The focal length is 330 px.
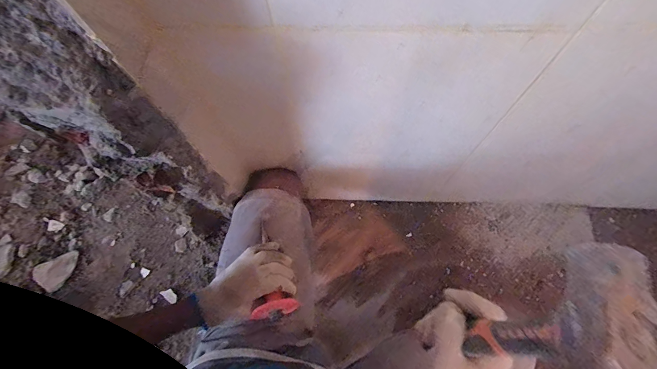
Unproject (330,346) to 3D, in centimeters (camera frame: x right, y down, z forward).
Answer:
(0.5, 38.4, 79.2)

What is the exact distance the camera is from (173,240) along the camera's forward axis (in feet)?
2.918

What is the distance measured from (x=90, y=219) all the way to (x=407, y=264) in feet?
2.810

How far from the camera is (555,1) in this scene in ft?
1.082

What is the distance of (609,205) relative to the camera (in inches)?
36.47

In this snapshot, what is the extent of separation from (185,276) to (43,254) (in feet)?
1.198

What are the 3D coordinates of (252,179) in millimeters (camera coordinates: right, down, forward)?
(-167, -11, 738)

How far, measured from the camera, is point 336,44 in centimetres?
40.2

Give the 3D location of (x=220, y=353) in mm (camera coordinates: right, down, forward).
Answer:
(-176, 275, 542)

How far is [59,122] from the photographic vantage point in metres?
0.346

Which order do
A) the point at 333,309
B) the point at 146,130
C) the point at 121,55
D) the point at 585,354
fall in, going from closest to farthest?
the point at 585,354
the point at 121,55
the point at 146,130
the point at 333,309

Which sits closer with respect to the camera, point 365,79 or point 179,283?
point 365,79

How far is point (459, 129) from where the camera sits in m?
0.567

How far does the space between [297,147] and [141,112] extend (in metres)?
0.326

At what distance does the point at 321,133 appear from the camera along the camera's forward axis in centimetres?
61.7

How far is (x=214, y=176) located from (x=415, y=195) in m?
0.541

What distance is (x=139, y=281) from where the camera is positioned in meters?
0.859

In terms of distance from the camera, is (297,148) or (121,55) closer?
(121,55)

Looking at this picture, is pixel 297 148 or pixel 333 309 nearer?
pixel 297 148

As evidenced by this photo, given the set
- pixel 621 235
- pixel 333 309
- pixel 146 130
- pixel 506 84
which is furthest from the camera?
pixel 621 235

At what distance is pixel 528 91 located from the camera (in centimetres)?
46.4

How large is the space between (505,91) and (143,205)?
0.902 m

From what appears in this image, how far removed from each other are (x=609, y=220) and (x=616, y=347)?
0.992 metres
